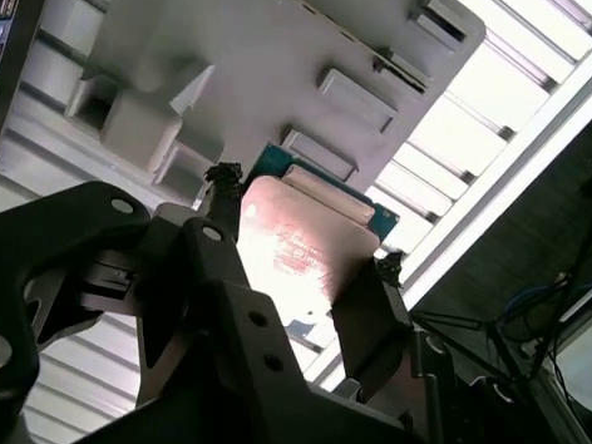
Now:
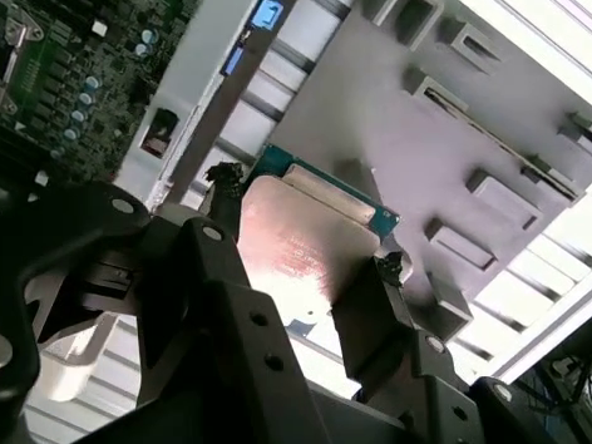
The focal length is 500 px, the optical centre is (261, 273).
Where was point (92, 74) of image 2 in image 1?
out of view
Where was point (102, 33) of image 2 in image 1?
out of view
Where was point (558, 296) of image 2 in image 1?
[438, 218]
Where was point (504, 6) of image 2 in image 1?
out of view
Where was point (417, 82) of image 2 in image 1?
out of view
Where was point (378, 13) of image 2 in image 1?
out of view
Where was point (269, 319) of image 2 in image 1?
on the gripper
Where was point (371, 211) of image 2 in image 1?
moved
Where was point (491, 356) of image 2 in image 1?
hidden
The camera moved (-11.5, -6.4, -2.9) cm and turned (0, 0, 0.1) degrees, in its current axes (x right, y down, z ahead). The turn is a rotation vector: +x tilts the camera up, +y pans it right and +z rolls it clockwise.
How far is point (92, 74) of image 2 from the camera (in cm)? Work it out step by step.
Same point in image 1: out of view, so can't triangulate
Depth by eye ≈ 33.1 cm
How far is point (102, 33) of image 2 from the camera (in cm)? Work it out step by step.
Same point in image 1: out of view, so can't triangulate
Depth by eye ≈ 30.1 cm
